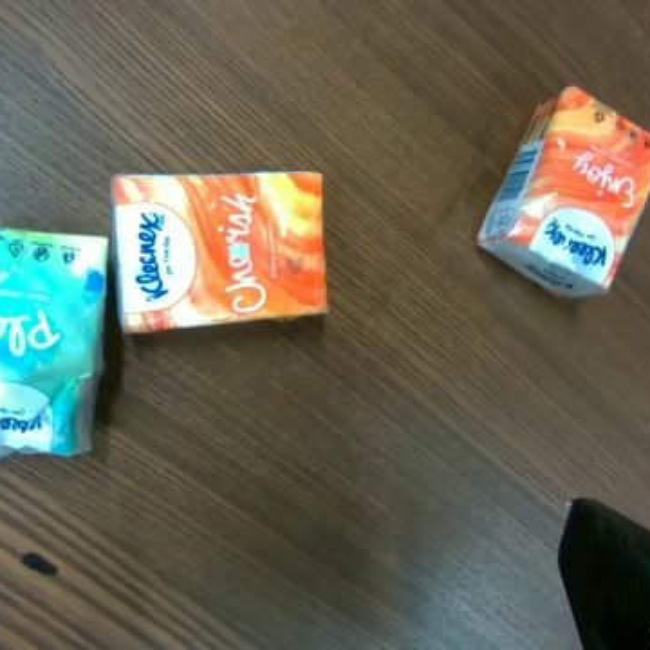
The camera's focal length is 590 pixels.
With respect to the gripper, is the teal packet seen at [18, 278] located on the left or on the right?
left
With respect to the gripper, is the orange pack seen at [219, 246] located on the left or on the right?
left
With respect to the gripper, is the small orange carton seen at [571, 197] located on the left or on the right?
right
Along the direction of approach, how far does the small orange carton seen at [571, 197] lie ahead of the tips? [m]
0.163 m
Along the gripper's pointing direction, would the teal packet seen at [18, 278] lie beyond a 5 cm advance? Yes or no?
yes
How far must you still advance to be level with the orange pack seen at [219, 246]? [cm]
11.7 cm
